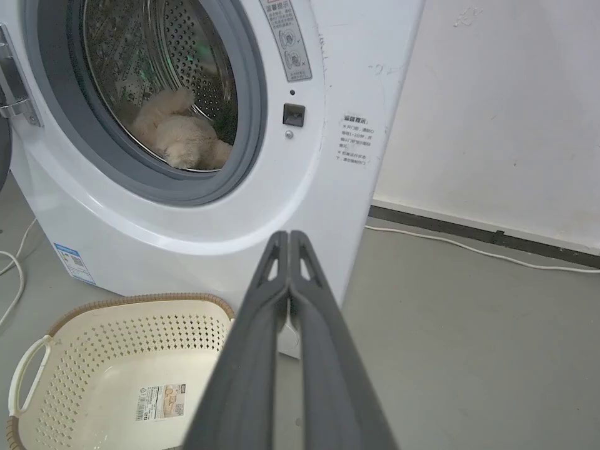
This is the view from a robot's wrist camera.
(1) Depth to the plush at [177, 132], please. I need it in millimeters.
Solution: 587mm
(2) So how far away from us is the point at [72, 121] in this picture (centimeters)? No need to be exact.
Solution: 45cm
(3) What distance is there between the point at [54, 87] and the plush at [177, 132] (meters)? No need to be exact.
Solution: 0.20m
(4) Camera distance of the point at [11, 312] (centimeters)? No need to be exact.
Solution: 65cm
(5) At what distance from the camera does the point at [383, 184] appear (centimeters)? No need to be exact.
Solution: 92cm
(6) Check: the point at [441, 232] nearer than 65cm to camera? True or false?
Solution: false
